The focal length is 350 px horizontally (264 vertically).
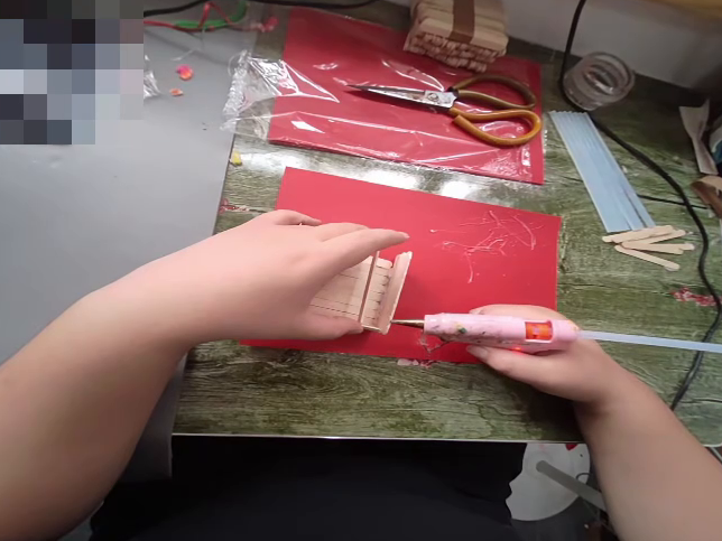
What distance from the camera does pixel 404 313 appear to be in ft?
1.088

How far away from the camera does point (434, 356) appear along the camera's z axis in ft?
1.062

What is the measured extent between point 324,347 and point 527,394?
0.204 m

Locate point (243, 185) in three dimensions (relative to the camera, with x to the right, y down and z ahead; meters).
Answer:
(-0.104, -0.100, 0.311)

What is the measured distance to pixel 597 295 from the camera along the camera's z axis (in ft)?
1.246

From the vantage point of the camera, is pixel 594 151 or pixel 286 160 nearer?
pixel 286 160

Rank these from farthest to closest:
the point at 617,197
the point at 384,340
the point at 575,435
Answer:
the point at 617,197 > the point at 575,435 > the point at 384,340

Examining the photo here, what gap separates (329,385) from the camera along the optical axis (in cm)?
30.0

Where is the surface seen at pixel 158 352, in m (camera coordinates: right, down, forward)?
(-0.108, 0.058, 0.190)

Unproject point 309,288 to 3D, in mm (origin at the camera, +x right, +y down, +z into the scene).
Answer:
(-30, 14, 209)

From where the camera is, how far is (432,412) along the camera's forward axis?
315mm

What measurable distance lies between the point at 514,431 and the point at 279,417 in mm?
214

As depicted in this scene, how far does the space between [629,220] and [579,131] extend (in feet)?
0.488

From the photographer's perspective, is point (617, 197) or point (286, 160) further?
point (617, 197)

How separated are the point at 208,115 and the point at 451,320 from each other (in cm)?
31.1

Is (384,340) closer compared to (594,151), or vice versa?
(384,340)

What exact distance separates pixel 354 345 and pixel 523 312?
5.65 inches

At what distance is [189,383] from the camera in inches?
10.96

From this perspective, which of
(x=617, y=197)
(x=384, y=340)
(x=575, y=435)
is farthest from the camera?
(x=617, y=197)

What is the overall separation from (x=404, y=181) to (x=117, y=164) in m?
0.250

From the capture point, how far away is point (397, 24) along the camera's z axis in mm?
385

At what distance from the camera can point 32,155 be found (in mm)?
274

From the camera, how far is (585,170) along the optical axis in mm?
402
